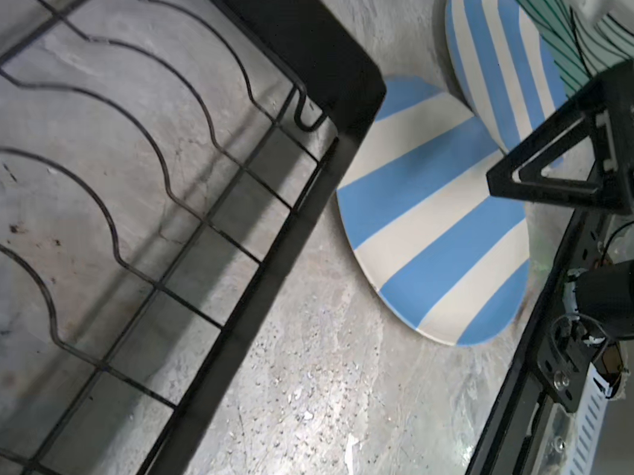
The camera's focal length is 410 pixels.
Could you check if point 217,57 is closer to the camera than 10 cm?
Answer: no
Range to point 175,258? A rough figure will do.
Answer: Point 175,258 sits about 21 cm away.
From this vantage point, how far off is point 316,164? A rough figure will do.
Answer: About 27 cm from the camera.
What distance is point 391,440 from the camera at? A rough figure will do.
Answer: Approximately 24 cm.
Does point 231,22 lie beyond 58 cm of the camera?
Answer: no
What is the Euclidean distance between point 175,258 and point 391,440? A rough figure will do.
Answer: roughly 16 cm
